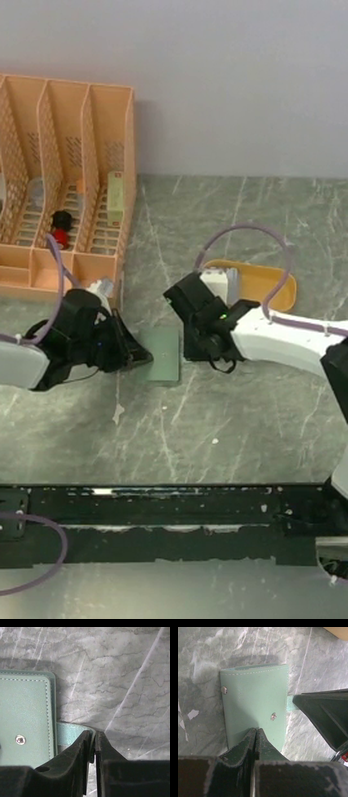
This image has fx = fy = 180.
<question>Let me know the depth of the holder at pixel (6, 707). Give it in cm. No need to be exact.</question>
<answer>Maybe 15 centimeters.</answer>
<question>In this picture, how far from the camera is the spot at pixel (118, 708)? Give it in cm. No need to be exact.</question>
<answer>Looks like 15 centimeters.</answer>
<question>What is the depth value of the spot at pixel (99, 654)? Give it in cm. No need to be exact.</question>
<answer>Close to 14 centimeters.</answer>
